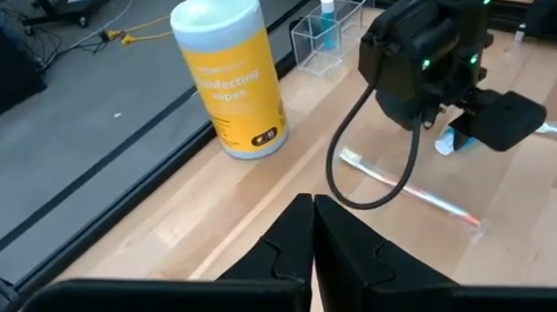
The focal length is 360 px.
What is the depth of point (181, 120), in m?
2.001
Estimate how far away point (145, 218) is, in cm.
49.5
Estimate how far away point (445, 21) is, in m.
0.288
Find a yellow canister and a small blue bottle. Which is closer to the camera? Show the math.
Yellow canister: pixel (218, 19), depth: about 39.5 cm
Small blue bottle: pixel (326, 0), depth: about 62.6 cm
Depths: 39.5 < 62.6
Closer: yellow canister
